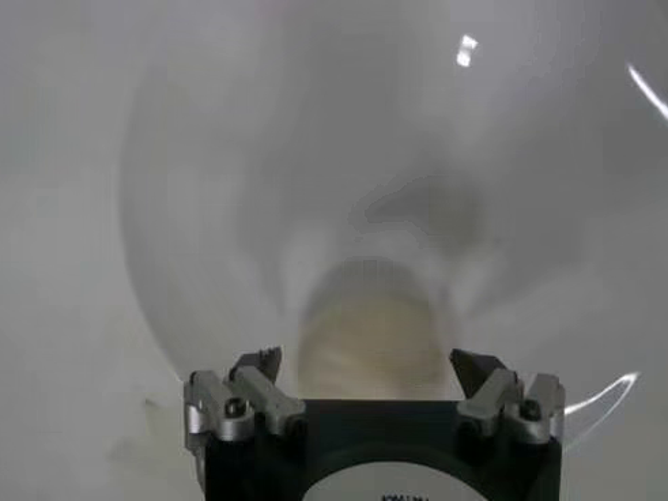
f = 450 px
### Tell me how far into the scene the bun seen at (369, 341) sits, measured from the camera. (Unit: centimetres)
25.9 centimetres.

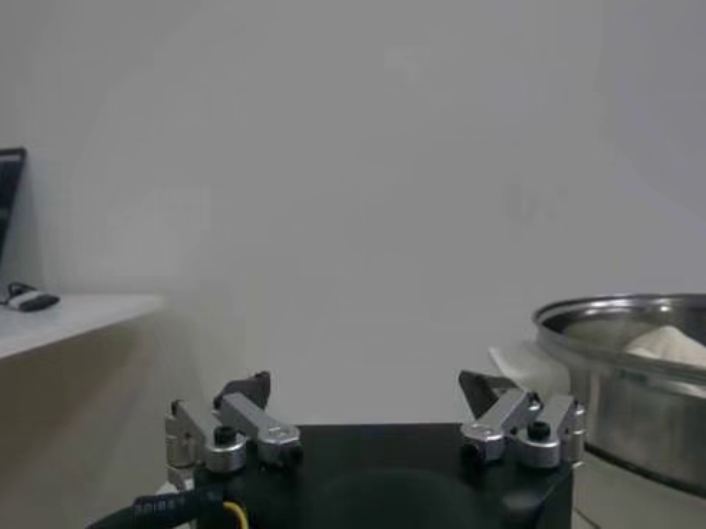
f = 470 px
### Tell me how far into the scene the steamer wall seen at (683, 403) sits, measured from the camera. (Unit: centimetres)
26.9 centimetres.

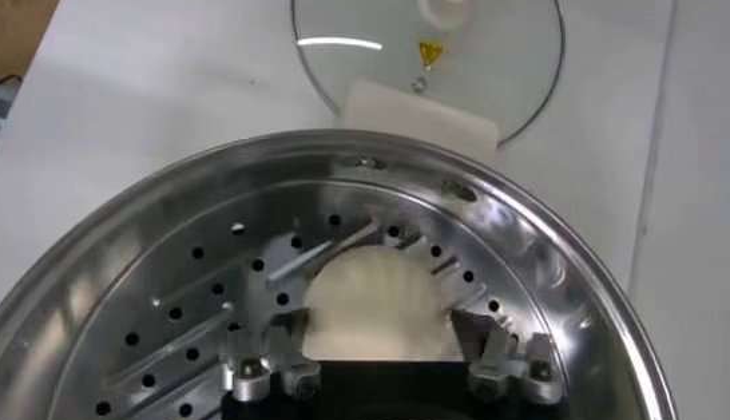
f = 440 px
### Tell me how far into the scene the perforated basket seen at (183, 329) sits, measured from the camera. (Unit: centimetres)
22.9 centimetres.

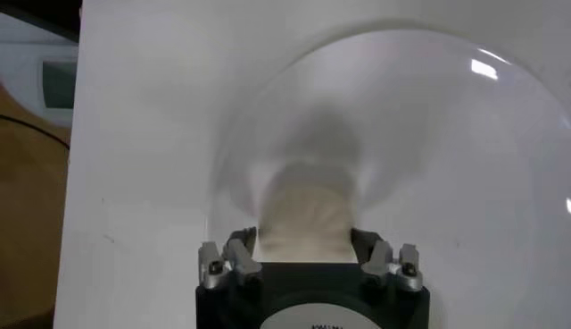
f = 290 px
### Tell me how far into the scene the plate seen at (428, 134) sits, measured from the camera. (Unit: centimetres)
25.1 centimetres.

